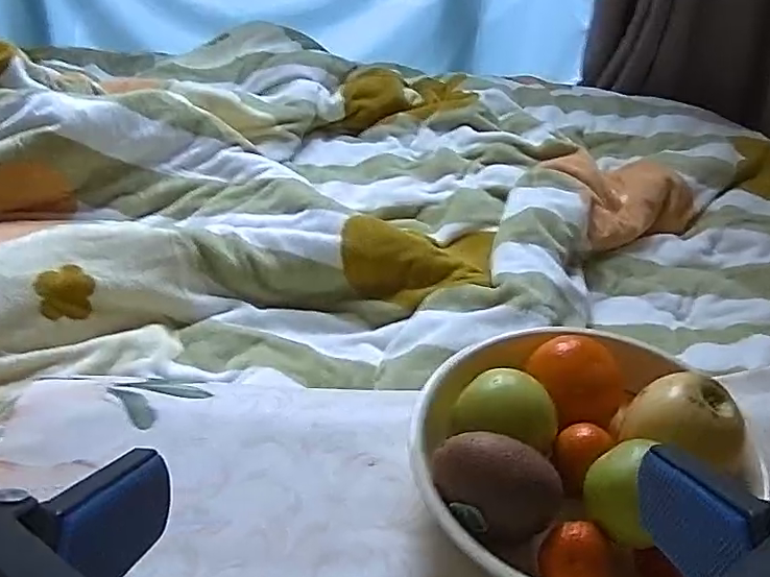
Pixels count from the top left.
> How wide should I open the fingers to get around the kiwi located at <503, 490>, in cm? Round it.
It measures about 6 cm.
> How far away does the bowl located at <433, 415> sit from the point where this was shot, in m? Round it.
It's 0.41 m away.
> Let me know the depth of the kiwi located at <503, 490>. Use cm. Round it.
34 cm or so.
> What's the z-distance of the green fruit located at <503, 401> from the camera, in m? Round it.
The green fruit located at <503, 401> sits about 0.39 m away.
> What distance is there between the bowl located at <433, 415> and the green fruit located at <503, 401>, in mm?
Approximately 40 mm.
